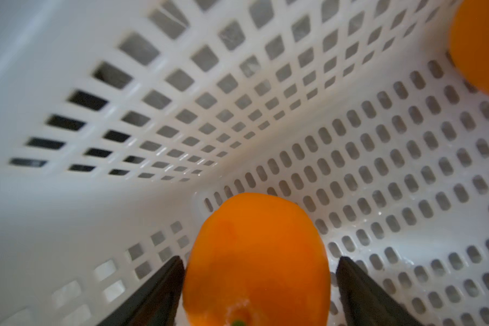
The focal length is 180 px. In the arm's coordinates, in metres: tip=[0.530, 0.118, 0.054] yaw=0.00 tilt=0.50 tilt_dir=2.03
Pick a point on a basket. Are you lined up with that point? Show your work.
Basket: pixel (168, 105)
Where the gripper would land: (260, 267)
Gap right in the picture ≈ -0.027 m
Gap up in the picture ≈ 0.071 m
Picture right, in the arm's axes = (cos(yaw), sin(yaw)) = (cos(0.00), sin(0.00)) = (1.000, 0.000)
Picture up, in the arm's axes = (-sin(yaw), cos(yaw)) = (0.000, 1.000)
Move = gap right * picture right + gap up * picture up = -0.027 * (1.000, 0.000) + 0.071 * (0.000, 1.000) = (-0.027, 0.071) m
Target = tip + move = (0.530, 0.118) + (-0.027, 0.071) = (0.503, 0.189) m
Length of the move = sqrt((-0.027)^2 + 0.071^2) = 0.076 m
Lined up (within 0.02 m)? 0.076 >= 0.02, so no
